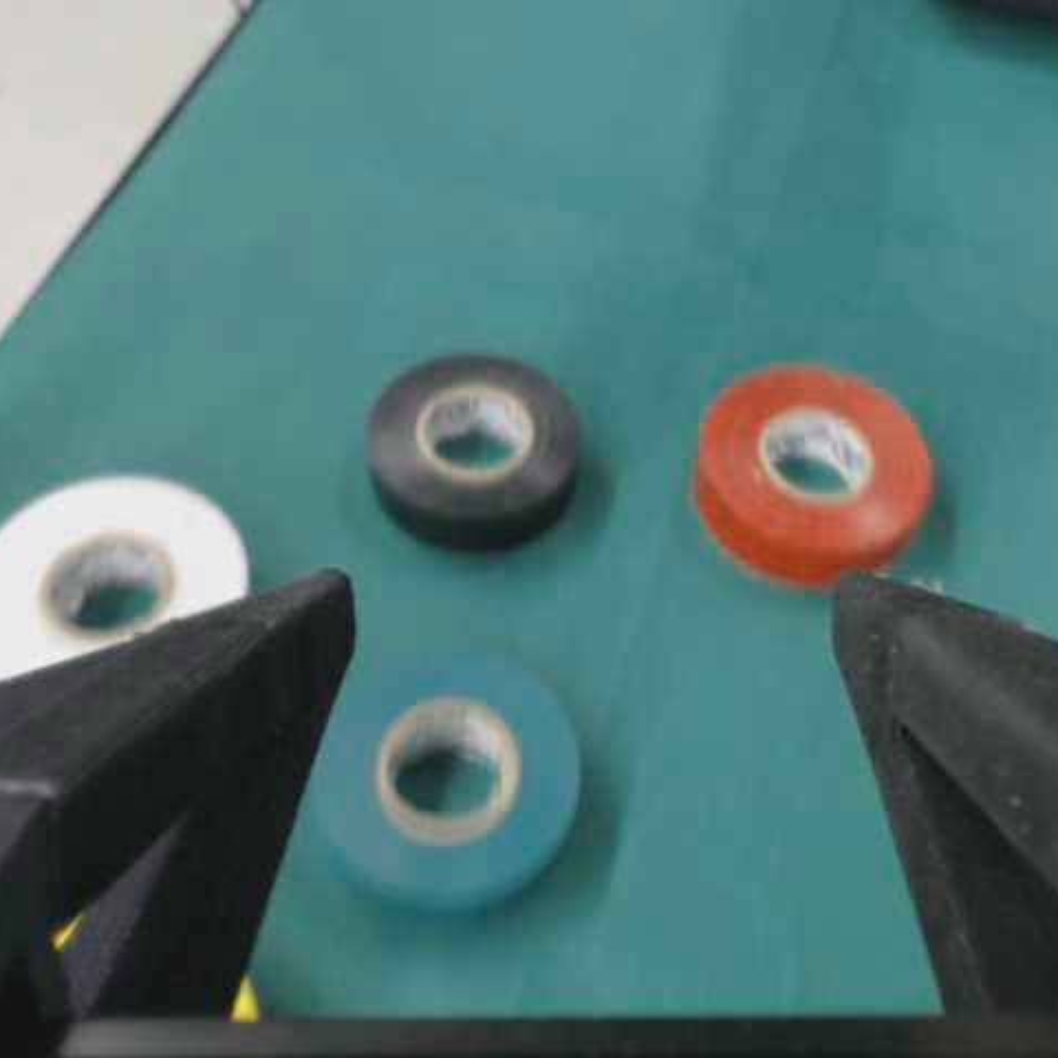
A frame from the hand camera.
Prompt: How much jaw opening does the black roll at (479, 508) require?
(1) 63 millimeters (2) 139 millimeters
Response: (1)

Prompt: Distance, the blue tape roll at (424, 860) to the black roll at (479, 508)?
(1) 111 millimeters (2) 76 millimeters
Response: (1)

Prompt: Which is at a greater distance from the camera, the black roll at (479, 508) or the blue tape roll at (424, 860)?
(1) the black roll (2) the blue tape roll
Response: (1)

